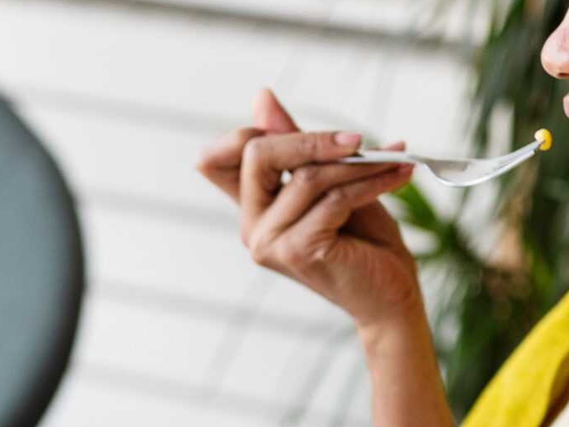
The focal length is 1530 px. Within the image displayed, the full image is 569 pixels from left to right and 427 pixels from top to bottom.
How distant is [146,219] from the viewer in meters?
2.32

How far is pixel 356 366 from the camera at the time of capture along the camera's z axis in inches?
87.6

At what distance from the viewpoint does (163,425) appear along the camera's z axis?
2.44 metres

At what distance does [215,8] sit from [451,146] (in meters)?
0.40

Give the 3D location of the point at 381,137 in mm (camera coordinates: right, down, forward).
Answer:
(134, -106, 2171)

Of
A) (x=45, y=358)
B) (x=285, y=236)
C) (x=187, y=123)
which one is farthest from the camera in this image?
(x=187, y=123)

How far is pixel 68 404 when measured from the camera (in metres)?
2.47

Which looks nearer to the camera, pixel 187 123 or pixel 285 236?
pixel 285 236

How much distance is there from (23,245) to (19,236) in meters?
0.01

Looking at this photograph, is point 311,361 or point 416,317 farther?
point 311,361

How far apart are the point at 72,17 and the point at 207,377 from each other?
0.59m

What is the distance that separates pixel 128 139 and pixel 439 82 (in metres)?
0.47

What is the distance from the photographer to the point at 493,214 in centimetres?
181

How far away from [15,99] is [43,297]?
76 cm

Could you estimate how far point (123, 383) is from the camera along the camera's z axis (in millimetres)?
2436

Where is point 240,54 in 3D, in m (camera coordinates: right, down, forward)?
(-0.06, -0.23, 2.19)

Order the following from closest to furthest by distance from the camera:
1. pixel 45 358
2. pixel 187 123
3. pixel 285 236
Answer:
pixel 285 236 → pixel 45 358 → pixel 187 123

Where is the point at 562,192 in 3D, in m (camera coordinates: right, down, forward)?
(0.30, -0.02, 1.72)

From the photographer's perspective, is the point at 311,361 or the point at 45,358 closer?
the point at 45,358

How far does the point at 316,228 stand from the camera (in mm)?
1080

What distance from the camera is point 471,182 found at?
1.11m

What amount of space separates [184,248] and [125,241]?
0.10 meters

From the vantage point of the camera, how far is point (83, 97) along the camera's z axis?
7.50ft
